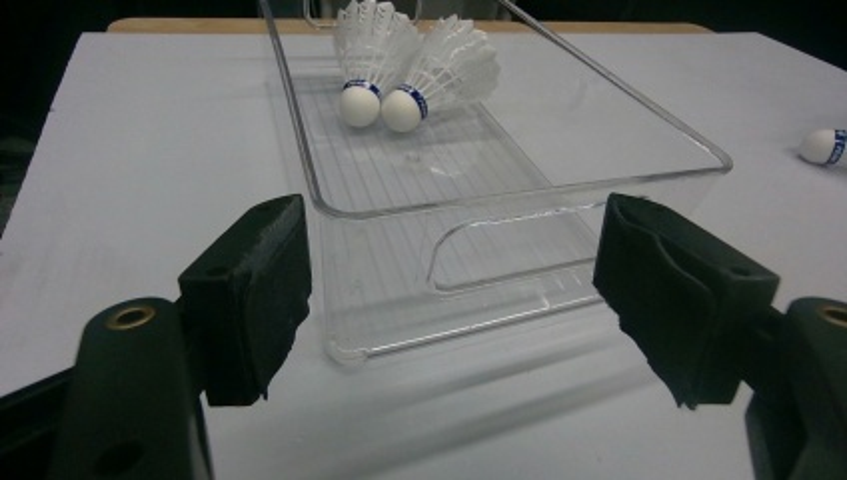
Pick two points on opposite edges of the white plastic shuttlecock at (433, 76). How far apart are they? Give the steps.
Actual size ≈ 4.8 cm
Edge pixels: (411, 62), (472, 101)
Size in pixels = √((472 - 411)² + (101 - 62)²) = 72 px
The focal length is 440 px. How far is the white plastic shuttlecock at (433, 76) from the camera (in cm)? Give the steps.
Depth = focal length · actual size / size in pixels = 440 · 4.8 / 72 = 29.3 cm
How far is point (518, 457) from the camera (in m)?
0.15
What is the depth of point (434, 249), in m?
0.13
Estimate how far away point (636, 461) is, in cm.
15.5
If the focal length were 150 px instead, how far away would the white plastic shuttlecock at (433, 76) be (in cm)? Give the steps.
Depth = focal length · actual size / size in pixels = 150 · 4.8 / 72 = 10.0 cm
